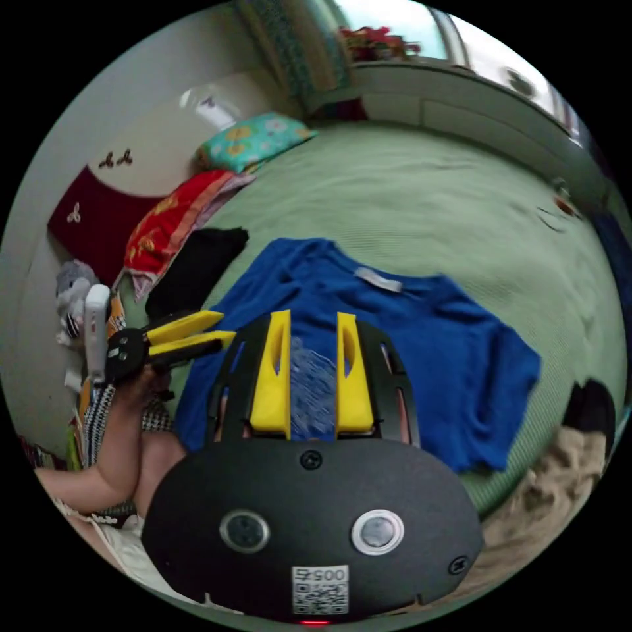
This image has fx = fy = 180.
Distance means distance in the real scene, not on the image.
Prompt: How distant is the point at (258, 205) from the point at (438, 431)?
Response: approx. 80.1 centimetres

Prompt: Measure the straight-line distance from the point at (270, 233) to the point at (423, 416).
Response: approx. 54.1 centimetres

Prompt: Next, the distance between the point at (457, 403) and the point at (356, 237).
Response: approx. 37.7 centimetres

